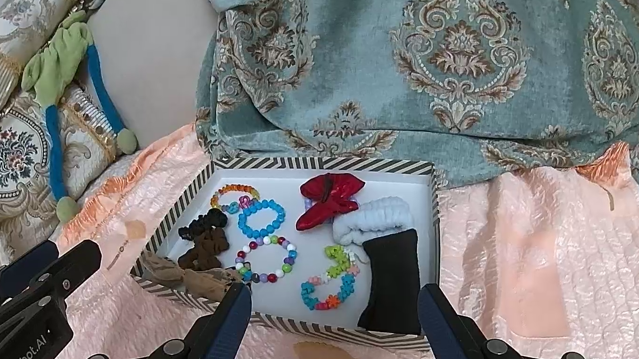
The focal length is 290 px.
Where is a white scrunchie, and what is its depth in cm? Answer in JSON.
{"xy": [374, 220], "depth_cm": 29.3}
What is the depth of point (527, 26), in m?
0.279
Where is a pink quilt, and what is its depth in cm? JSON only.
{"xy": [539, 256], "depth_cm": 25.9}
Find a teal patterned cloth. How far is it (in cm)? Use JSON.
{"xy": [422, 20], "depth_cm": 34.5}
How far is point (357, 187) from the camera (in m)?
0.350
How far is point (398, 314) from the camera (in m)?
0.221
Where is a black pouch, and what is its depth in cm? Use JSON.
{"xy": [393, 280], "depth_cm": 24.3}
